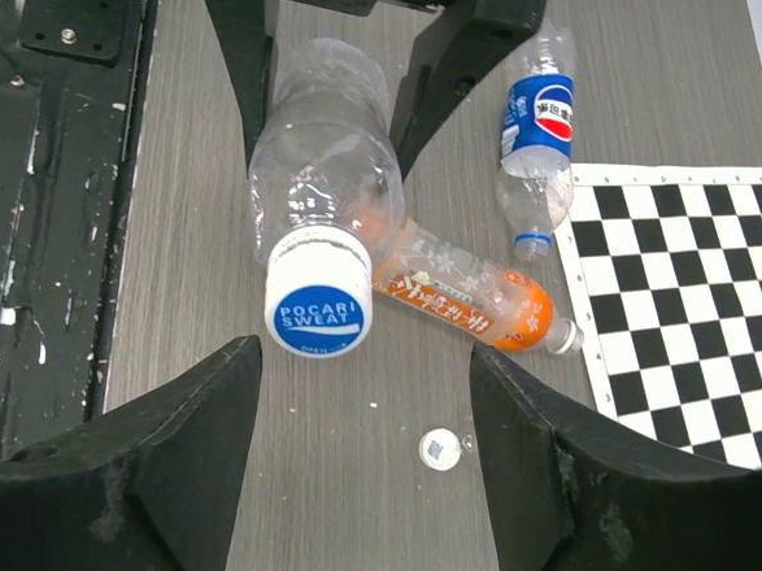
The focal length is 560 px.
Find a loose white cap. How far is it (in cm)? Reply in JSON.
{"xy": [440, 447], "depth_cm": 43.0}
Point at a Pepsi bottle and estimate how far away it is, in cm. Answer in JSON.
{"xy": [540, 117], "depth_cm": 48.6}
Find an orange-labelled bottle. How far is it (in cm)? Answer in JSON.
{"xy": [461, 293], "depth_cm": 41.3}
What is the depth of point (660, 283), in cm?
54.7
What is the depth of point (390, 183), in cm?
20.1
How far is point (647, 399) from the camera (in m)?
0.505
